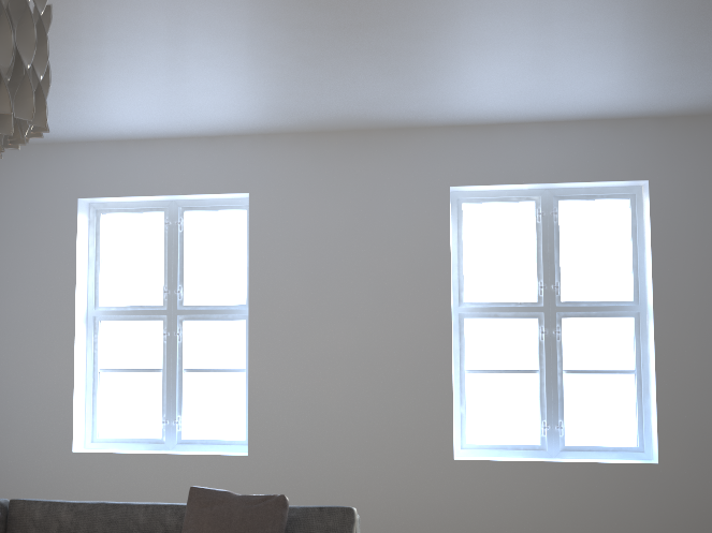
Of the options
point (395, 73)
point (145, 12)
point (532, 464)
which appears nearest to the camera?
point (145, 12)

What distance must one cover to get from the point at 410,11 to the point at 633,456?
3344 mm

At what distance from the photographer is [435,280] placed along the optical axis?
6053 millimetres

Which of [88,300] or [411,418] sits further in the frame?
[88,300]

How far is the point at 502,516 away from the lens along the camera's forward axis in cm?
588

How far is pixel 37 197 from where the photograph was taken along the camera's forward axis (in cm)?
644

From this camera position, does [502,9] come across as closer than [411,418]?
Yes

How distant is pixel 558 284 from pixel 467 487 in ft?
4.63

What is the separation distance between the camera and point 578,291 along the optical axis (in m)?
6.19

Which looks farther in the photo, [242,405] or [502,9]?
[242,405]

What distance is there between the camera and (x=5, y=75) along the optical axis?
5.41 feet

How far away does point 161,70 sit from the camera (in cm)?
480

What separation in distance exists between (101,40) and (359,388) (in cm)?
278

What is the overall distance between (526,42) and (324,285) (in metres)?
2.26

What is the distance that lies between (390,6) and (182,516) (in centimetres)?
227

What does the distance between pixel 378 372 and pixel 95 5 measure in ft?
9.96

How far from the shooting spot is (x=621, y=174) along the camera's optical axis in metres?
5.97

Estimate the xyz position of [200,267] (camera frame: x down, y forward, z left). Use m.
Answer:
(0.01, 6.51, 1.07)

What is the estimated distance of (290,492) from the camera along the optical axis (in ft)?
19.8

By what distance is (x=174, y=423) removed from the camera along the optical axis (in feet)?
20.9

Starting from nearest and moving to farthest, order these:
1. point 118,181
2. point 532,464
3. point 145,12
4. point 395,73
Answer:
1. point 145,12
2. point 395,73
3. point 532,464
4. point 118,181

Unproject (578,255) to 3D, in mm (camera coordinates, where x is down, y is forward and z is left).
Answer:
(-69, 6206, -1421)

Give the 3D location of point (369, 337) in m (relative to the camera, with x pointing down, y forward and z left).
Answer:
(0.45, 6.07, -0.09)
